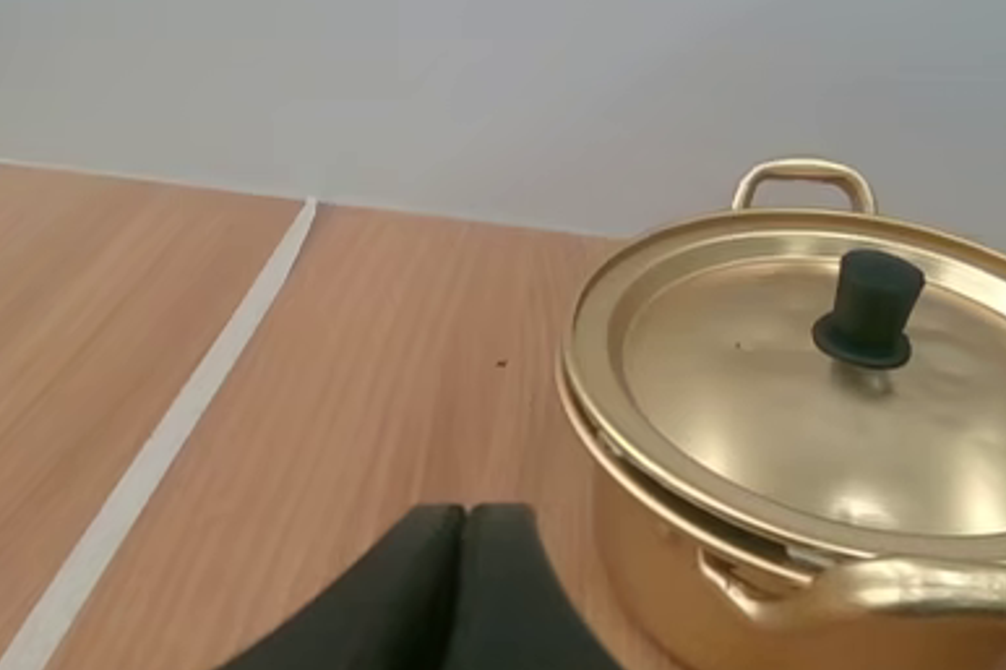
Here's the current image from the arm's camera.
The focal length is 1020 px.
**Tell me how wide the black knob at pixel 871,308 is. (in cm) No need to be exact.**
2cm

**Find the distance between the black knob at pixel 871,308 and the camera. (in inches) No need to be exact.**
11in

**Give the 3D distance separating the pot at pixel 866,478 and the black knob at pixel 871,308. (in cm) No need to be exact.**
5cm

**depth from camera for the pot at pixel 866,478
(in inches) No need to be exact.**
10in

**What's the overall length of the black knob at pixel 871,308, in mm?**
32mm

